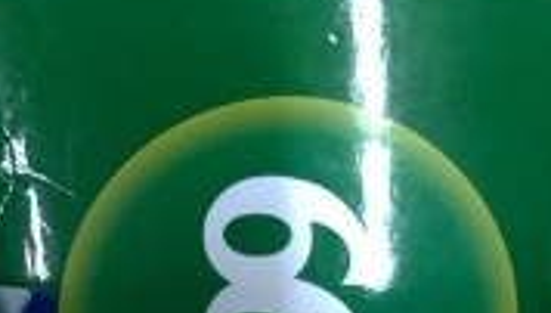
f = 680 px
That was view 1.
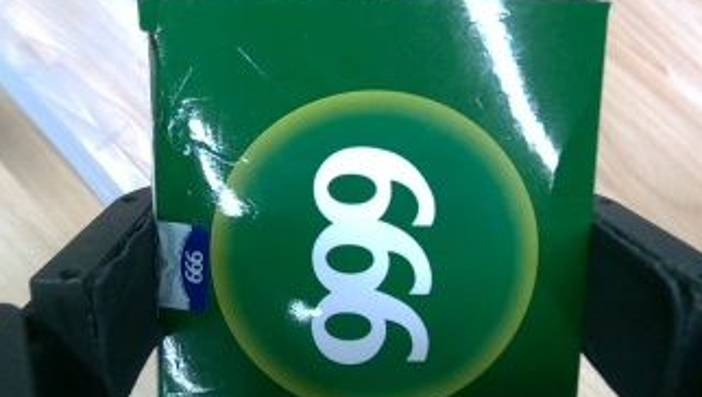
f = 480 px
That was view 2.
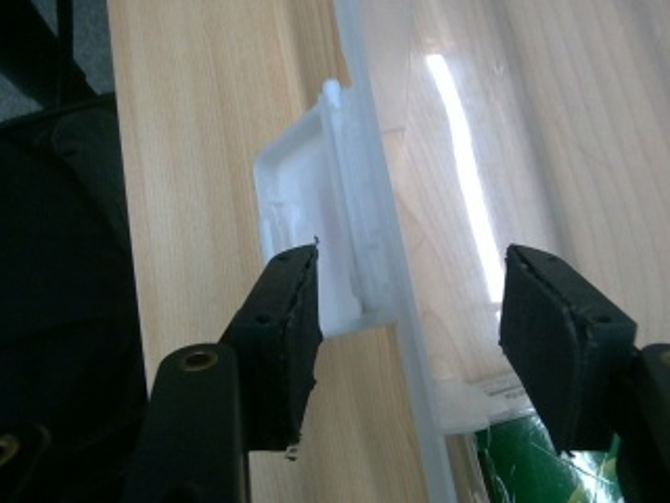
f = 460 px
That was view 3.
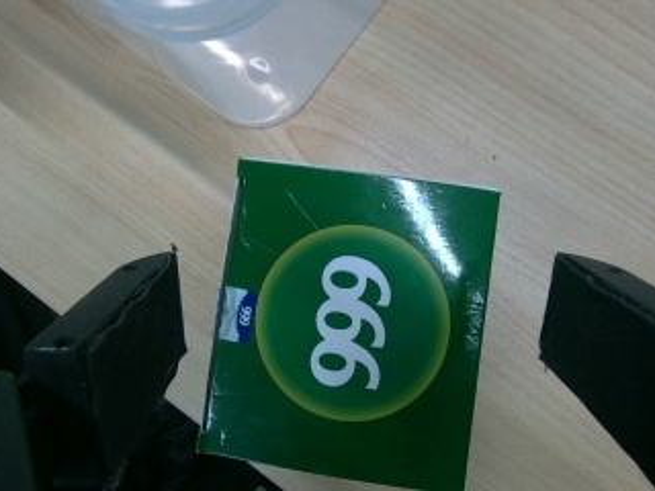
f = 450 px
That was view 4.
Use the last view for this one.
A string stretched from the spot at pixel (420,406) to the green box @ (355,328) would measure 2.7cm.
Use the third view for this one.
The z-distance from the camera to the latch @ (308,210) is 15.4cm.
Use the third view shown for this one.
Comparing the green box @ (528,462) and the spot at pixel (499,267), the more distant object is the spot at pixel (499,267).
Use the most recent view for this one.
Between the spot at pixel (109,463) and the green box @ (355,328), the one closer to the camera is the spot at pixel (109,463).
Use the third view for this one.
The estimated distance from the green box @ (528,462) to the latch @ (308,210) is 9.9cm.
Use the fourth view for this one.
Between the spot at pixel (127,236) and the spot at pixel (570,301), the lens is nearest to the spot at pixel (570,301).
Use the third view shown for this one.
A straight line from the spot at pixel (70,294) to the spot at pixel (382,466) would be 19.1cm long.
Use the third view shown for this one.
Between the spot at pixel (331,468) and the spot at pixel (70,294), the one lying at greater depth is the spot at pixel (70,294).
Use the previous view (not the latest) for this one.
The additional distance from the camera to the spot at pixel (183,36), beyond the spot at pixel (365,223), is 13.1cm.
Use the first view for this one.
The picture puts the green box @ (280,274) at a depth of 7.7cm.
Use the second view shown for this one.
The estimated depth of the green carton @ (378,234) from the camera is 8.0cm.
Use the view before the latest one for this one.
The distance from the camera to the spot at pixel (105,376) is 26.4cm.
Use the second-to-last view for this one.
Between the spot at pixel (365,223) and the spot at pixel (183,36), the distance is 18.9cm.
